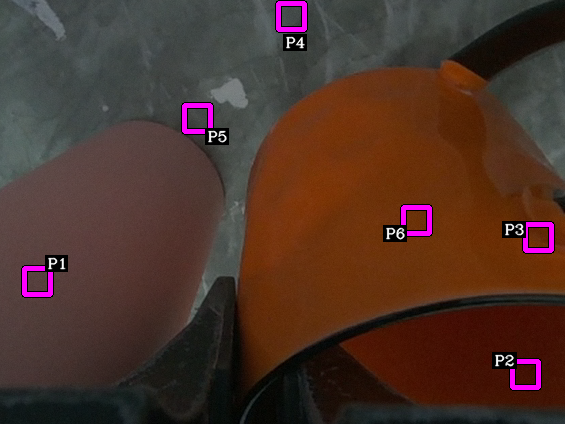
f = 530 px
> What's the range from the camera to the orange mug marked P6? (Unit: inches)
3.6 inches
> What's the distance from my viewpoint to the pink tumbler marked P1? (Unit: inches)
4.4 inches
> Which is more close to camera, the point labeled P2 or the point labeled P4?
the point labeled P2
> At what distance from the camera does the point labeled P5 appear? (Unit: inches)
7.8 inches
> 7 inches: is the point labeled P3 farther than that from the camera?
no
